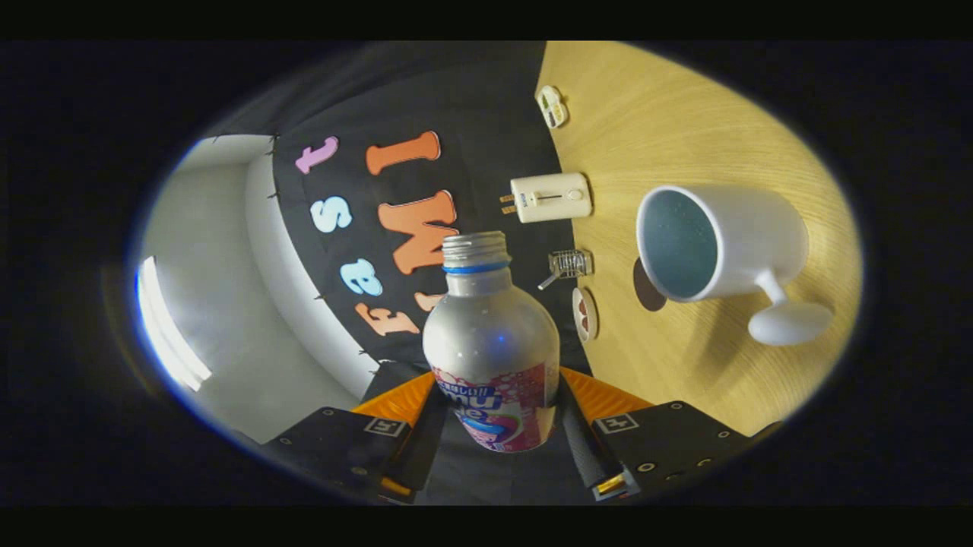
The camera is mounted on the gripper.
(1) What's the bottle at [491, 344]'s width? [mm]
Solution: Maybe 61 mm.
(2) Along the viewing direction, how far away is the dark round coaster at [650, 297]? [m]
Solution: 0.316 m.
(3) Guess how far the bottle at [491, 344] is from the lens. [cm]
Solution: Maybe 9.5 cm.
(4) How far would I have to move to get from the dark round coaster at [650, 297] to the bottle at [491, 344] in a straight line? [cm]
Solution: Looks like 32.0 cm.
